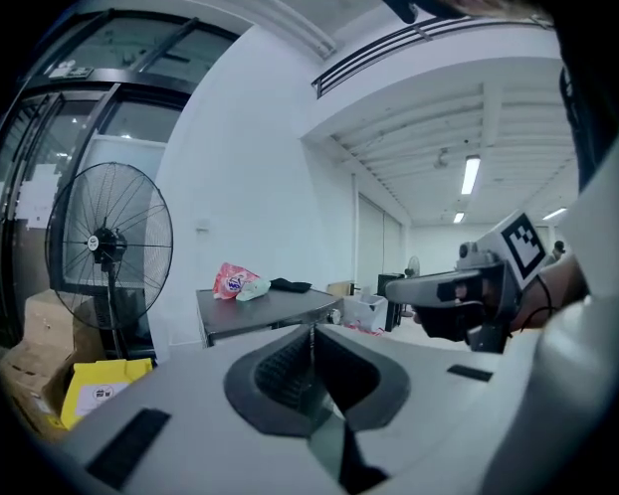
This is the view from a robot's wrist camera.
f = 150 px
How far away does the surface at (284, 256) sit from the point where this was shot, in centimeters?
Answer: The camera is separated from the surface at (284, 256) by 138.4 centimeters.
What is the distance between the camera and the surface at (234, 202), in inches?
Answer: In this image, the depth of the surface at (234, 202) is roughly 42.0 inches.
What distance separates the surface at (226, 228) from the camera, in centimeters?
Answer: The estimated depth of the surface at (226, 228) from the camera is 103.3 centimeters.
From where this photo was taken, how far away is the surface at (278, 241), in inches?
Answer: The depth of the surface at (278, 241) is 52.8 inches.
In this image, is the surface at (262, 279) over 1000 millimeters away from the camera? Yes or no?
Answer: No
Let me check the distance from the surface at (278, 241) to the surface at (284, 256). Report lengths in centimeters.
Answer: The distance of the surface at (278, 241) from the surface at (284, 256) is about 16.1 centimeters.
